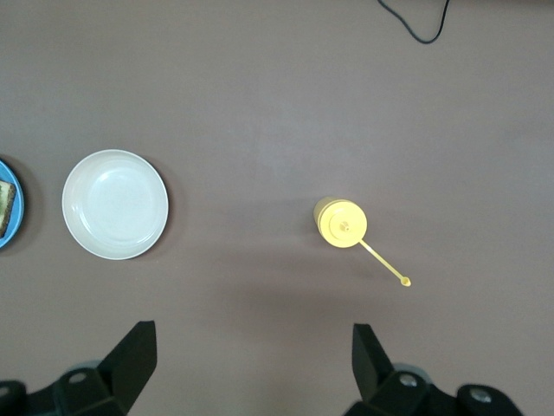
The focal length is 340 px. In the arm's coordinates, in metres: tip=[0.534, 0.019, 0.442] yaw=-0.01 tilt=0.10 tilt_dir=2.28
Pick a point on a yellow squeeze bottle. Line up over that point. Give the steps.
Yellow squeeze bottle: pixel (339, 222)
Going straight down, the gripper lands at: (287, 232)
Error right in the image ~ 0.073 m
Error up in the image ~ 0.032 m
Image right, in the arm's axes = (cos(yaw), sin(yaw)) = (cos(-0.01), sin(-0.01)) = (1.000, -0.010)
Image up, in the arm's axes = (-sin(yaw), cos(yaw)) = (0.010, 1.000)
Move = error right * image right + error up * image up = 0.073 * (1.000, -0.010) + 0.032 * (0.010, 1.000) = (0.073, 0.031) m
Target = tip + move = (0.534, 0.019) + (0.073, 0.031) = (0.607, 0.050) m
Length of the move = sqrt(0.073**2 + 0.031**2) = 0.079 m
Lined up before moving (within 0.02 m)? 0.079 >= 0.02, so no
